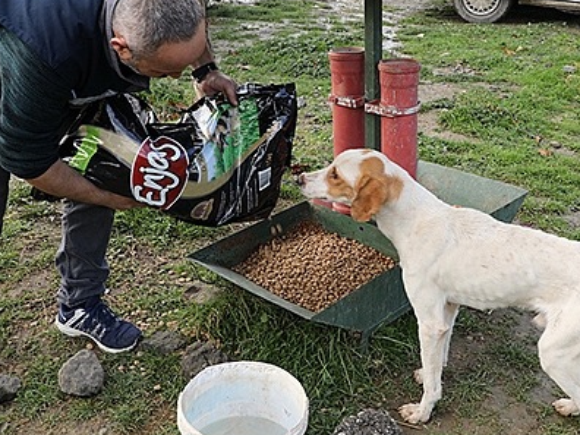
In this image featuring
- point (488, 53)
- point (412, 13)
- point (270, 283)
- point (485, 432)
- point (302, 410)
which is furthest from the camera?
point (412, 13)

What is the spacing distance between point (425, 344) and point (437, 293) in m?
0.22

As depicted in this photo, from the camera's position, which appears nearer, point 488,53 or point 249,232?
point 249,232

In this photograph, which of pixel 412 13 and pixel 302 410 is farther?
pixel 412 13

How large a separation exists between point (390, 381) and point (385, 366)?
8cm

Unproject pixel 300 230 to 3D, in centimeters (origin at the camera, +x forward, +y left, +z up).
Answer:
(395, -6, -7)

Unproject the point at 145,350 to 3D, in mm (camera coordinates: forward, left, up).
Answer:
(3514, 684, -637)

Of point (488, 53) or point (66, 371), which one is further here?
point (488, 53)

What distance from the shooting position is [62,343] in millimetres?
3605

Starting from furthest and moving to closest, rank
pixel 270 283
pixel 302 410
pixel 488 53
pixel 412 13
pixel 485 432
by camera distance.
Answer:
pixel 412 13 → pixel 488 53 → pixel 270 283 → pixel 485 432 → pixel 302 410

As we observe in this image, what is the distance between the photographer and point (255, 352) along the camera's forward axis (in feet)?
11.1

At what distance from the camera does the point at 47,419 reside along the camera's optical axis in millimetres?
3133

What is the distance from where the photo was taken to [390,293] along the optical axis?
10.6 ft

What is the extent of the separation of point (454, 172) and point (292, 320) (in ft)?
4.35

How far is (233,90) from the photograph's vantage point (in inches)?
122

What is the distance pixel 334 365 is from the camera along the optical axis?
3242 millimetres

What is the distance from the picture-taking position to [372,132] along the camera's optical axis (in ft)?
12.1

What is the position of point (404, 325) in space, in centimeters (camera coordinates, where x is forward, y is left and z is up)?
(354, -57, -54)

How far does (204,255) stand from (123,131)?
0.85 m

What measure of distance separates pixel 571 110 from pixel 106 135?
17.2 feet

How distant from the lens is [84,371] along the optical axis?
3249 millimetres

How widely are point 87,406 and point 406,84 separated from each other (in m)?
2.03

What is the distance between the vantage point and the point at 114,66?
2.52 meters
